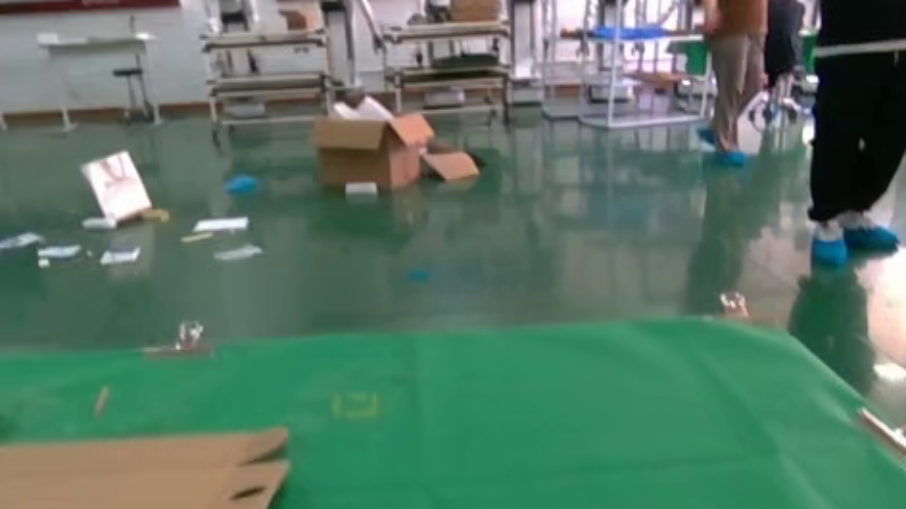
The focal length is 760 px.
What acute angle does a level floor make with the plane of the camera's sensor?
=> 71 degrees
